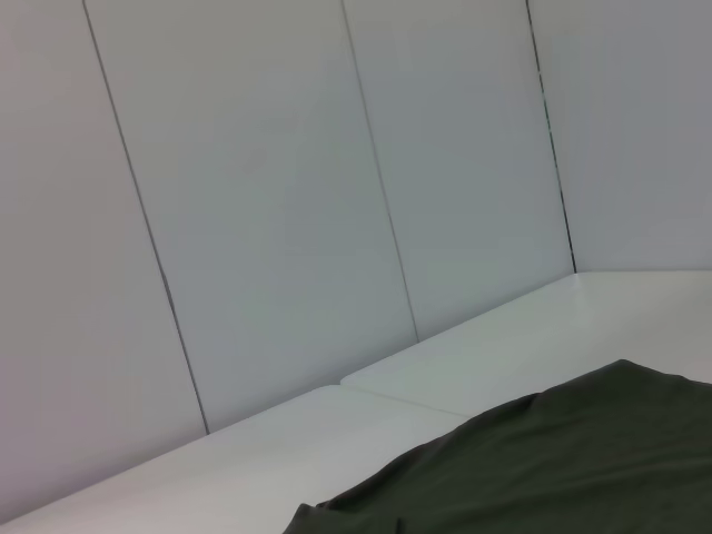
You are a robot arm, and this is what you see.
Which has the larger depth value, the shirt at (x=535, y=467) or the point at (x=466, y=247)?
=> Probably the point at (x=466, y=247).
Nearer to camera: the point at (x=686, y=403), or the point at (x=338, y=147)?
=> Pretty sure it's the point at (x=686, y=403).
camera to the point at (x=670, y=378) distance pls
=> Around 70.1 cm.
